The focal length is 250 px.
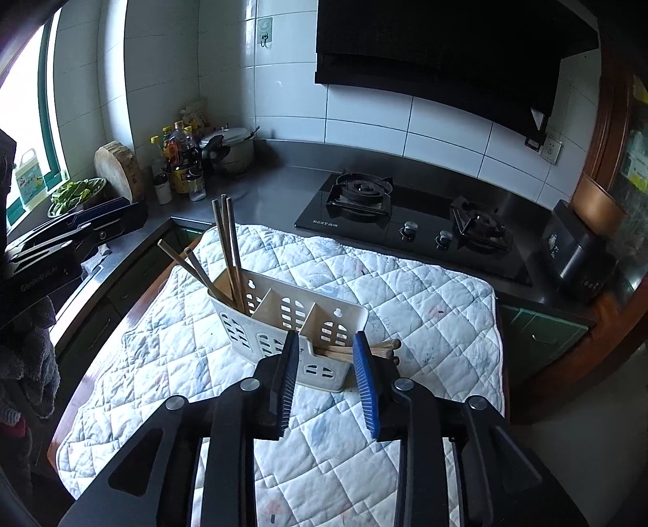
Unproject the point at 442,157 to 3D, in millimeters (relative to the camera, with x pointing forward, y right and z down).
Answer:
(819, 470, -464)

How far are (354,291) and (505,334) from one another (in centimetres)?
54.4

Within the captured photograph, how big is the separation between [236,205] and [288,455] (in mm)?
716

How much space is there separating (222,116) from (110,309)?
0.954m

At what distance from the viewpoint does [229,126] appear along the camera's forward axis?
96.3 centimetres

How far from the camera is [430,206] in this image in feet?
2.654

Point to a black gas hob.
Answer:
(413, 218)

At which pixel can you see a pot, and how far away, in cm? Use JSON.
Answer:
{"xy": [231, 149], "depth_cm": 82.8}

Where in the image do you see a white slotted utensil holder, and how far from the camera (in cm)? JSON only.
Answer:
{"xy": [280, 320], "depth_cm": 34.7}

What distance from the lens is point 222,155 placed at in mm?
799

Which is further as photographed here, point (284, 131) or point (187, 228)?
point (284, 131)

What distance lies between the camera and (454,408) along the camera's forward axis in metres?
0.071

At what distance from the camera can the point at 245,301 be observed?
33.8cm

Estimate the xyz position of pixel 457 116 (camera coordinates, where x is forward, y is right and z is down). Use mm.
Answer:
(685, 496, -591)

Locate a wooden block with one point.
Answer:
(118, 168)

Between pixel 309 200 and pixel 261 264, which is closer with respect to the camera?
pixel 261 264

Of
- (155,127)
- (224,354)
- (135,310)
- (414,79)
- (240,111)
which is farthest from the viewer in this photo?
(240,111)

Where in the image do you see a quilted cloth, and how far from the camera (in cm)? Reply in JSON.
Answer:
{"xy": [405, 291], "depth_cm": 48.7}

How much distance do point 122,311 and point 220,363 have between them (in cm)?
50.0

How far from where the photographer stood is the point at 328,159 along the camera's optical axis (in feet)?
3.110

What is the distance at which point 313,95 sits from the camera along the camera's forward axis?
2.603ft

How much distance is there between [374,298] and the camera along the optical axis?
1.549ft
